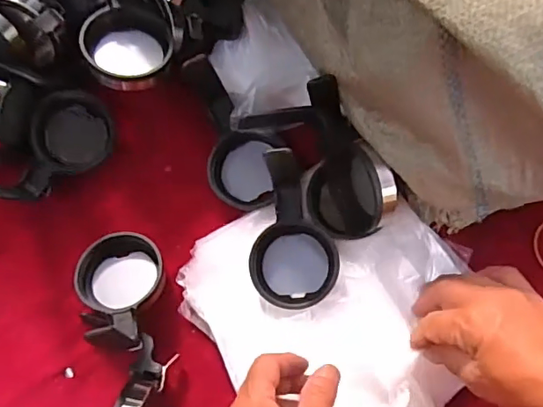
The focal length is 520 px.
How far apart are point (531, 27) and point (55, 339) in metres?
0.418

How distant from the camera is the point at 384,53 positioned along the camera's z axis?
1.086ft

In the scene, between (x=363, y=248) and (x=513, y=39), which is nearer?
(x=513, y=39)

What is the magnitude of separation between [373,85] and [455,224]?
128mm

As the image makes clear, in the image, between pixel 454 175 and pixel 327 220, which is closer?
pixel 454 175

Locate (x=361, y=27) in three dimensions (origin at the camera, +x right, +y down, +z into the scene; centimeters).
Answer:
(6.0, -11.5, 35.1)

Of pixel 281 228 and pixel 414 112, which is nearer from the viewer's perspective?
pixel 414 112

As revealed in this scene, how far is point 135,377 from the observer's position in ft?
1.319

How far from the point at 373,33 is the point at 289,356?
0.222m

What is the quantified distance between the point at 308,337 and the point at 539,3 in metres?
0.269

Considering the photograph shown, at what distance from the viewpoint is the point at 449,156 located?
0.358 meters

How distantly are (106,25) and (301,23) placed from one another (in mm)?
166

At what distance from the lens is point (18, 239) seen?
1.516 ft

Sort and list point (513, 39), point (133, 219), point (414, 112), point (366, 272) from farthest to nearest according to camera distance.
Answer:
point (133, 219) → point (366, 272) → point (414, 112) → point (513, 39)

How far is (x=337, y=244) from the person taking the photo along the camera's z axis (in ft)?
1.406

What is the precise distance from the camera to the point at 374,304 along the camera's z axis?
403 millimetres

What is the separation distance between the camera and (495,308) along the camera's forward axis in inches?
12.79

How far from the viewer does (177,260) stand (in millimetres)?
453

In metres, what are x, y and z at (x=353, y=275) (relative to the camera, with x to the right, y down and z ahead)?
(0.066, 0.058, 0.418)

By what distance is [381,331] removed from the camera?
0.393 metres

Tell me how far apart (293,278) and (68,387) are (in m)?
0.206

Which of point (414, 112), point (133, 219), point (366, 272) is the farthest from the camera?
point (133, 219)

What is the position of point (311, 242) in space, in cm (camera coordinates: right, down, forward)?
(3.3, 3.2, 42.5)
